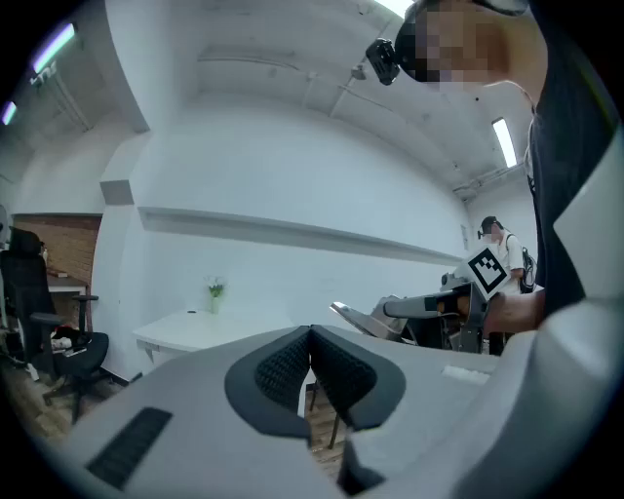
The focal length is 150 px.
Point 345,187 has a depth from the camera of 1.39 m.
The depth of point 316,132 is 1.42 m.
From the viewpoint of this photo, point 200,264 is 1.00 m away.
Comparing point 221,251 with point 359,297, the object at greater depth is point 359,297.
Of point 307,315 and point 435,228, the one sitting further away is point 435,228.
